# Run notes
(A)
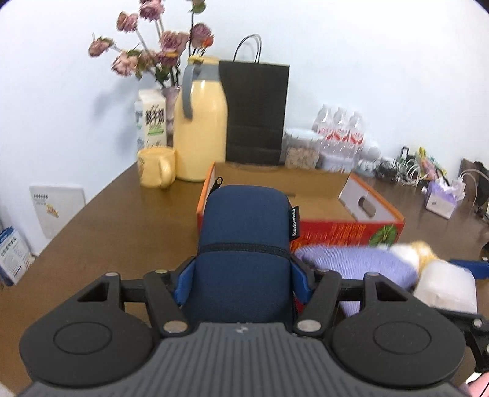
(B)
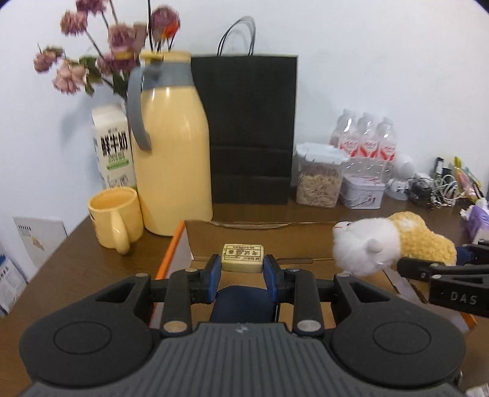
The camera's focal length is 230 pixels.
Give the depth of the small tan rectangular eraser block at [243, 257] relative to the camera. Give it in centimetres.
15.5 cm

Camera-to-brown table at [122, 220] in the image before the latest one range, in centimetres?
38.2 cm

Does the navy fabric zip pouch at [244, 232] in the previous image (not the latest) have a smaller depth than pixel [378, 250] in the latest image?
yes

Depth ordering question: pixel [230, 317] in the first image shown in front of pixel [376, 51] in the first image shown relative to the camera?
yes

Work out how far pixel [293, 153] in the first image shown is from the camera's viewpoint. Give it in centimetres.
67.4 cm

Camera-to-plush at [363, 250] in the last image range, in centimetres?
16.3 cm

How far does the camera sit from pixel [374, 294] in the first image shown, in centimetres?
7.3 cm

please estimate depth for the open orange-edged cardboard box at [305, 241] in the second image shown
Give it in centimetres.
32.4 cm

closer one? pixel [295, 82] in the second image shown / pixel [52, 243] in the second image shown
pixel [295, 82] in the second image shown

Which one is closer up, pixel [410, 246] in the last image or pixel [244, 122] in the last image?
pixel [410, 246] in the last image

